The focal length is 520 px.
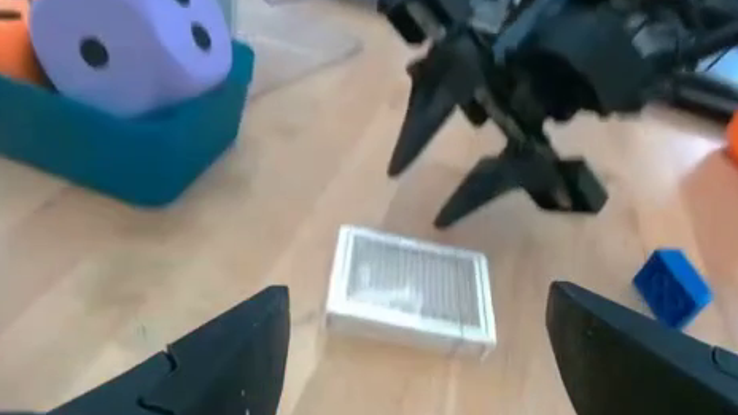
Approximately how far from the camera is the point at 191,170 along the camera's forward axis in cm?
32.8

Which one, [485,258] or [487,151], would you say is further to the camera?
[487,151]

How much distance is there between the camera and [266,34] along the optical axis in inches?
21.03

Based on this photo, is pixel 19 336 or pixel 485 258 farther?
pixel 485 258

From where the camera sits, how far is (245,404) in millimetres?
80

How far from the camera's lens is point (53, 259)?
268 millimetres

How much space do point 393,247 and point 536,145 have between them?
4.38 inches

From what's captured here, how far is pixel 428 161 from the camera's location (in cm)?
41.6

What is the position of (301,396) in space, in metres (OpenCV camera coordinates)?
(-0.032, 0.088, 0.239)

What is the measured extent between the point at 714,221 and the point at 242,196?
390 mm

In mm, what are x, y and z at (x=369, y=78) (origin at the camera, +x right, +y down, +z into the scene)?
(1, -127, 507)

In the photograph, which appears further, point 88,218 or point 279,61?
point 279,61

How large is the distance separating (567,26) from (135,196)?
10.52 inches

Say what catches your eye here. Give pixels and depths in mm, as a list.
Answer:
- blue box (94, 142): 284 mm

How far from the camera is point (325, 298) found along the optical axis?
11.29 inches

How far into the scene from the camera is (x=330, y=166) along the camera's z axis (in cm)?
38.3

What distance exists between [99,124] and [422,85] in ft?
0.604

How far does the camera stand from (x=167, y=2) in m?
0.275
